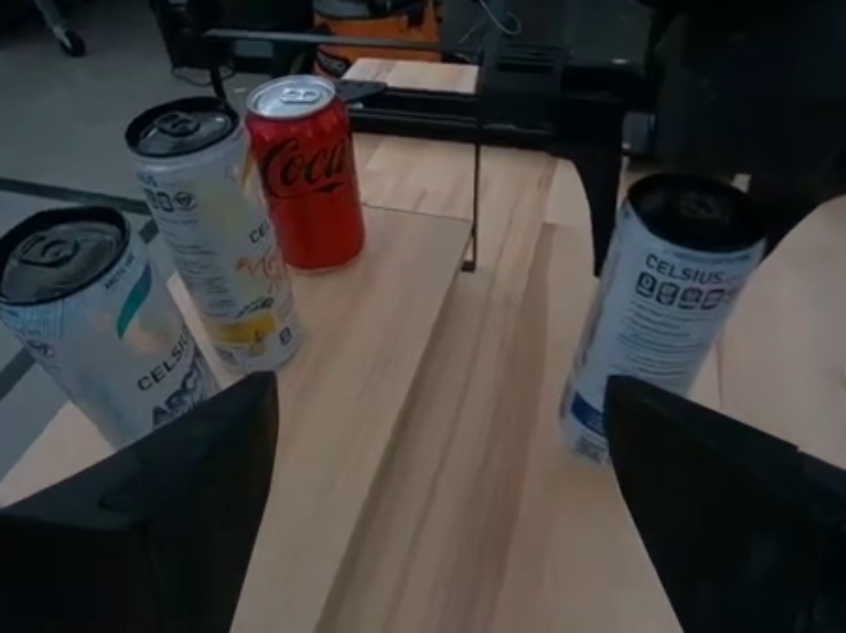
Suppose someone nudged the silver can at [187, 136] farther from the gripper. In the camera's view, would it shift left or right? Left
Which way should the gripper move sideways to bump into the silver can at [187, 136], left or right, from the camera's view? Left
If air were blown at the red can at [296, 121] from the photo's middle outward, which way would the red can at [296, 121] be pushed, right or left? Left
Would turning the camera to the left make the red can at [296, 121] drift toward the edge of the frame? No
